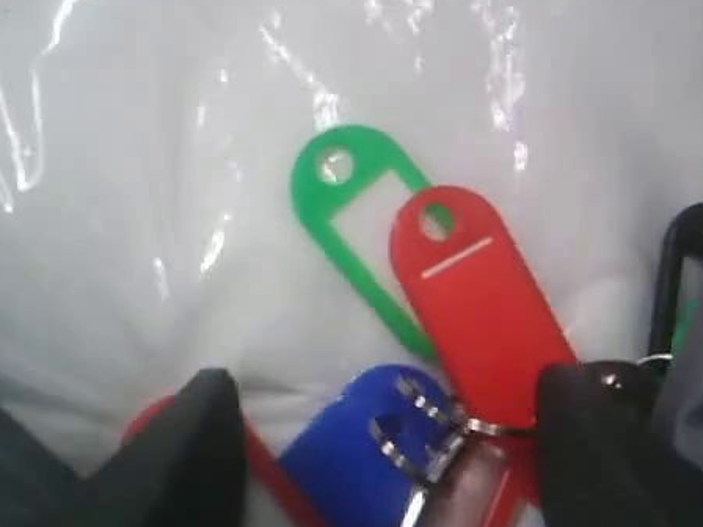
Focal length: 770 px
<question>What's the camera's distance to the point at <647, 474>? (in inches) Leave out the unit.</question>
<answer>3.3</answer>
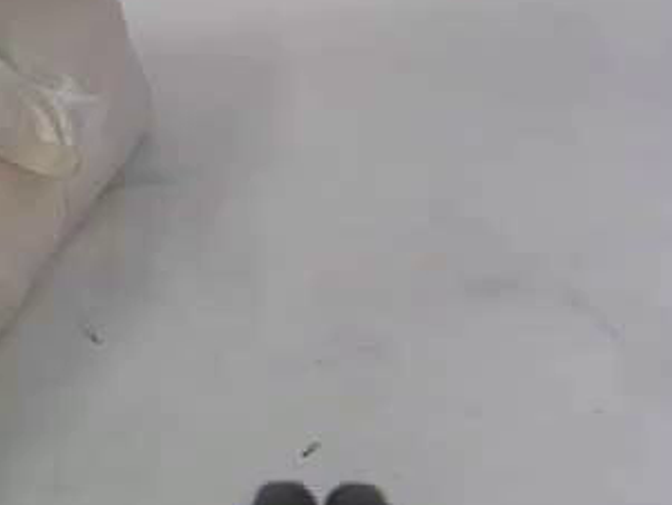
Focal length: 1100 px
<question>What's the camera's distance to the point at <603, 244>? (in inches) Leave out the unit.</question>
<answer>17.7</answer>
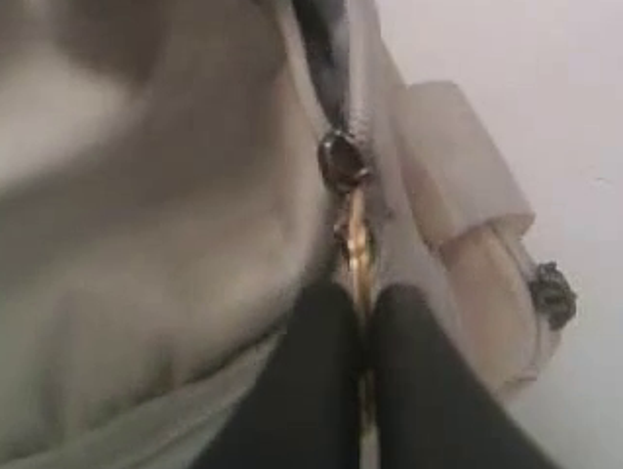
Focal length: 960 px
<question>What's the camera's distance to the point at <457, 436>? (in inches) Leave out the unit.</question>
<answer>3.3</answer>
